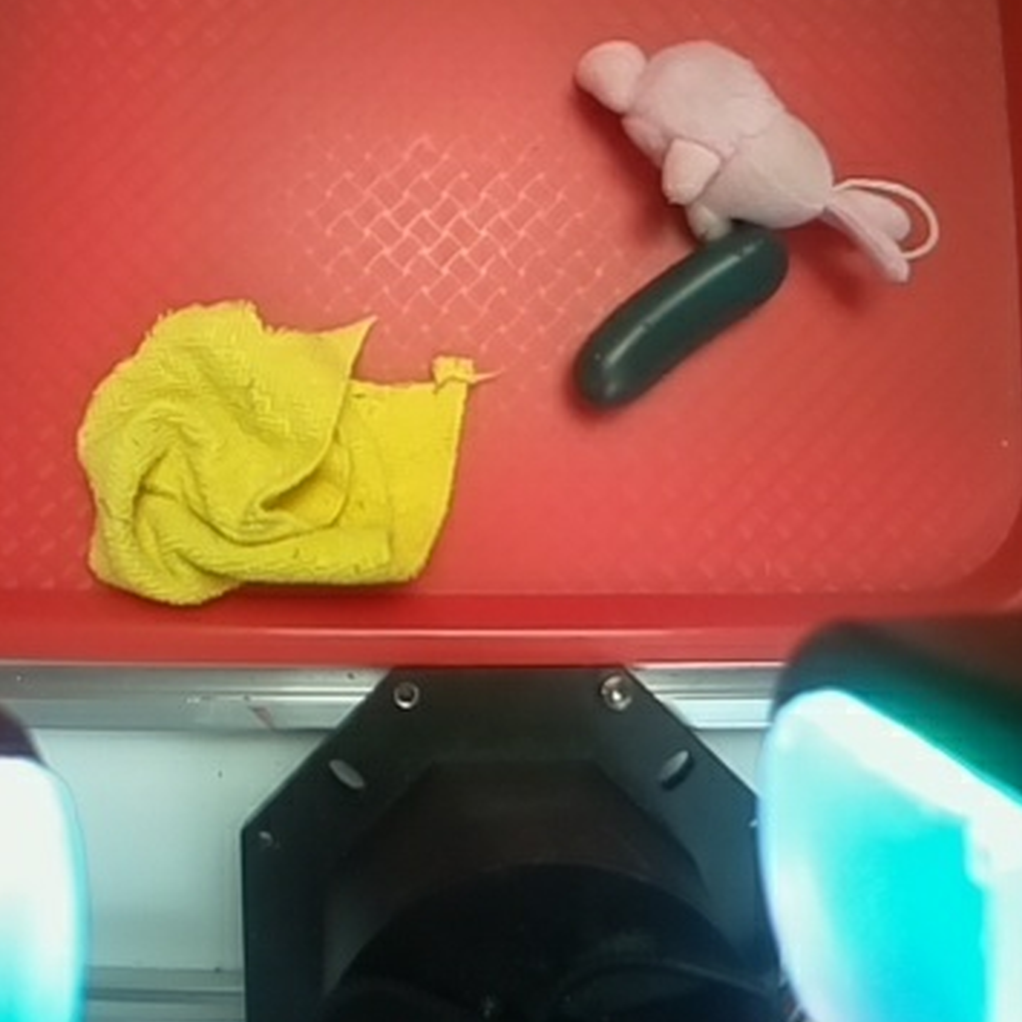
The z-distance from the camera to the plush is 25.7 cm.
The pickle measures 2.4 cm across.
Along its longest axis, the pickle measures 7.3 cm.
